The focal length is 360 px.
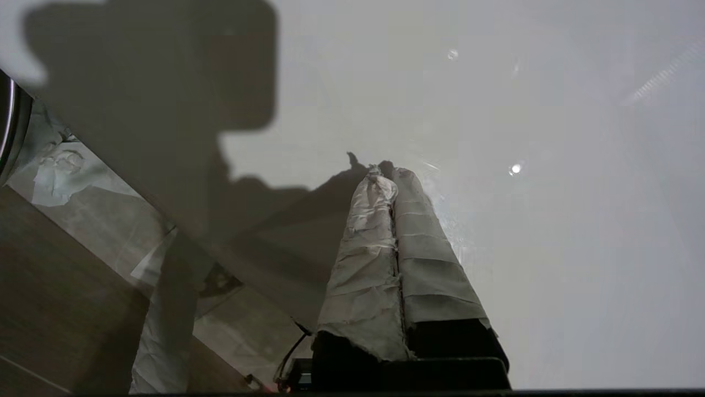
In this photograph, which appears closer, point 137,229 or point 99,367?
point 99,367

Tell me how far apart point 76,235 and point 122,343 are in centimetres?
22.1

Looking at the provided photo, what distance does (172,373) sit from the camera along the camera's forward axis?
0.453 m

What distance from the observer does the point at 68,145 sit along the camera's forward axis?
0.574 metres

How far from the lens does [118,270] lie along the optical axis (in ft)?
2.266

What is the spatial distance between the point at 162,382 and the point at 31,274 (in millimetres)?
269

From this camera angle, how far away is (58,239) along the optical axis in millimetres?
600

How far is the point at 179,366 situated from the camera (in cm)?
47.4

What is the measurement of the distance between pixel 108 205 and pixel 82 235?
74 mm

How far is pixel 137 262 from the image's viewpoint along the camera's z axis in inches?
27.45

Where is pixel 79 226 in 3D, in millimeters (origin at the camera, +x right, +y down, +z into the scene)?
(-495, 42, 639)

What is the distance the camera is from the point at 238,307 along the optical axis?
0.827 metres

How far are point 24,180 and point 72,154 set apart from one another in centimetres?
8.7

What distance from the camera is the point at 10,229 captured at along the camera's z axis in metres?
0.523

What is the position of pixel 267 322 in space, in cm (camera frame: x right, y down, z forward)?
(-20.7, 28.9, 86.6)

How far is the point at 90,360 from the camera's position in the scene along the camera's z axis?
1.636 feet

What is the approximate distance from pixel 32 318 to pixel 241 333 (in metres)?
0.453

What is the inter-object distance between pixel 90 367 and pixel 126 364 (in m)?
0.070

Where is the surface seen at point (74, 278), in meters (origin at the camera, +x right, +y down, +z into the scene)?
(-0.456, 0.121, 0.577)
